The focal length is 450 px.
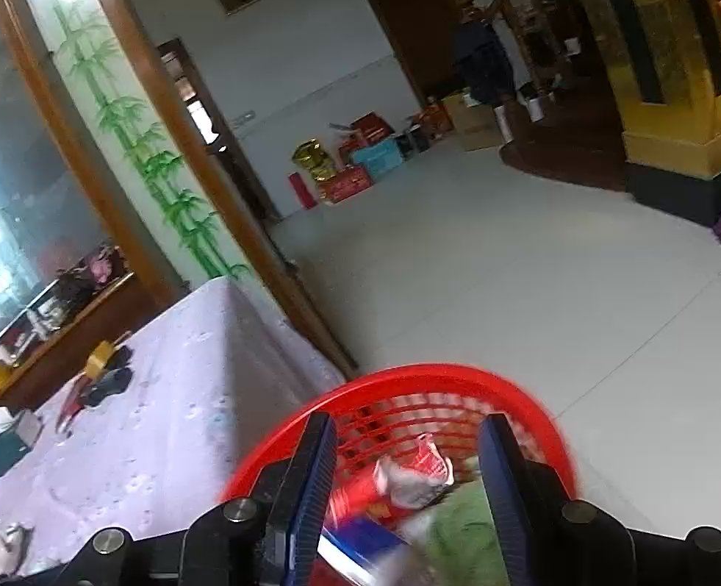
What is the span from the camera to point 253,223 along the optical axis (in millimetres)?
1087

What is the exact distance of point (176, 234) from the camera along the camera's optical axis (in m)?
1.13

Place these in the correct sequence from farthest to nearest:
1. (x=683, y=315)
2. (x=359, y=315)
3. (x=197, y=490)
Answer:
(x=359, y=315) > (x=683, y=315) > (x=197, y=490)

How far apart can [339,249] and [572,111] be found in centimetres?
175.4

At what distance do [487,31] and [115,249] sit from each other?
2417 millimetres

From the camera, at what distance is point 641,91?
134.8 cm

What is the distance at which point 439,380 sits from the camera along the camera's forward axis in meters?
0.26

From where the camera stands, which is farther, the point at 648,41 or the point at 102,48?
the point at 648,41

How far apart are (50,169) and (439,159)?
10.490 ft

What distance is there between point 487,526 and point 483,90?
2.94 metres

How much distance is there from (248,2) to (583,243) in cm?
385.3

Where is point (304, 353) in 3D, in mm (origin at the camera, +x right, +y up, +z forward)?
(-112, -119, 892)

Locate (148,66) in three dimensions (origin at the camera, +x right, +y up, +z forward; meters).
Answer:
(-0.501, 0.521, 0.870)

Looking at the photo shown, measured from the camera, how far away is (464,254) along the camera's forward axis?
212.9 cm

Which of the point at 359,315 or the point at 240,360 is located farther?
the point at 359,315

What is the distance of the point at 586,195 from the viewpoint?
2.02 m

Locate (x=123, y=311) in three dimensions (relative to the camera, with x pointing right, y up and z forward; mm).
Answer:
(-590, -41, 1009)

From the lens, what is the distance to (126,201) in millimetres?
1030

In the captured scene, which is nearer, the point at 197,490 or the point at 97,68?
the point at 197,490

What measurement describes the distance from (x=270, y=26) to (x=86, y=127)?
141.20 inches

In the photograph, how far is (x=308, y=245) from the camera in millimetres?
3446

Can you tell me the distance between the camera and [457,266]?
2076mm

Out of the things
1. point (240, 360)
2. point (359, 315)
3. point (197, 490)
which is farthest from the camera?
point (359, 315)
